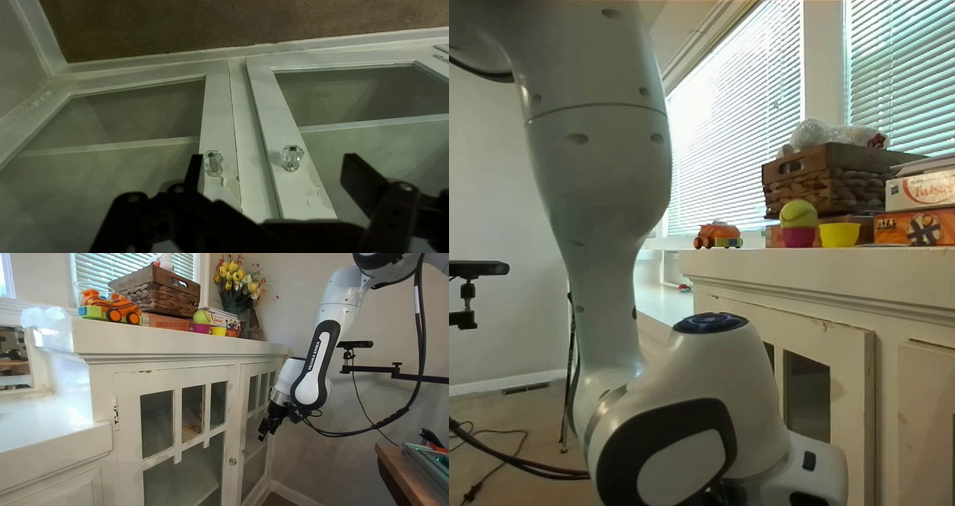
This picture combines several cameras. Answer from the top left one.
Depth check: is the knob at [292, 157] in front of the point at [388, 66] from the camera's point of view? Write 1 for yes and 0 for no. 1
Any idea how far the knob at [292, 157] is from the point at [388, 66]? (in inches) That's roughly 20.0 inches.
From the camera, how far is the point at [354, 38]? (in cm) 76.7 centimeters, roughly.
